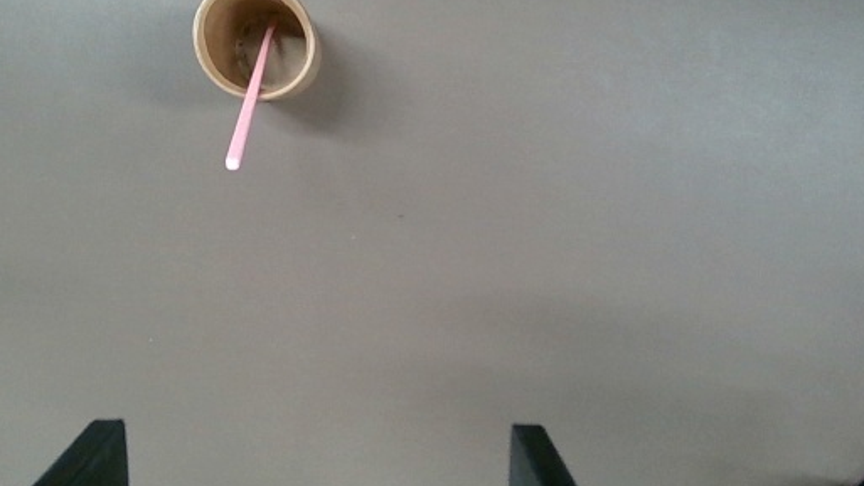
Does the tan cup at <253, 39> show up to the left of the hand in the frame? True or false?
true
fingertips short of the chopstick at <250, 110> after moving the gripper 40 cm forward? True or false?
false
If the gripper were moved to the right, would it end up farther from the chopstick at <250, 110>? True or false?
true
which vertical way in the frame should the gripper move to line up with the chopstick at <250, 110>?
up
